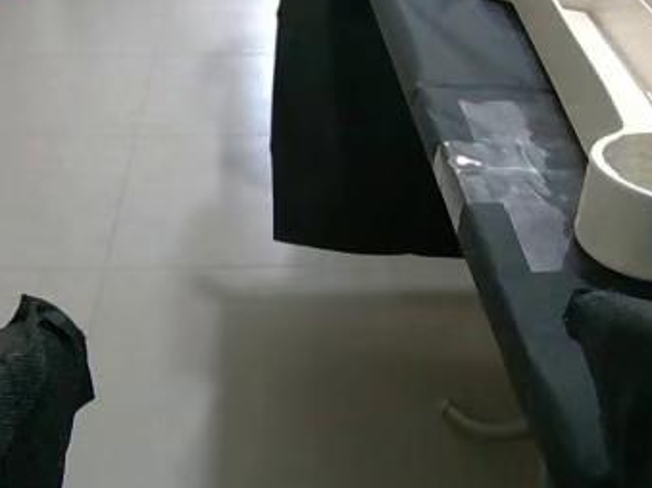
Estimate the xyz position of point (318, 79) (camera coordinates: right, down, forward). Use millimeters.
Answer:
(-11, -204, 980)

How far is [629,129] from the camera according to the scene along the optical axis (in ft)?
1.011

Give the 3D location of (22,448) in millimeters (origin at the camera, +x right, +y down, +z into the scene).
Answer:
(-31, 21, 77)

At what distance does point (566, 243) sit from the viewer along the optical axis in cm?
31.2

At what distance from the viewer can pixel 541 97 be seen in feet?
1.420

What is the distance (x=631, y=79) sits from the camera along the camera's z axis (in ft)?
1.487

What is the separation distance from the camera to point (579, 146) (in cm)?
38.9

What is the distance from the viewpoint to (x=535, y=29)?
49.5 cm

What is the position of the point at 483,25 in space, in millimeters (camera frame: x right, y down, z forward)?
(103, -144, 526)

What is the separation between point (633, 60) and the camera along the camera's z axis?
46.7 cm

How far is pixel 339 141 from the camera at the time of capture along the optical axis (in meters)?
1.006

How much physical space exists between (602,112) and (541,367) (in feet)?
0.523

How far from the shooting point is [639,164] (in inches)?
12.16
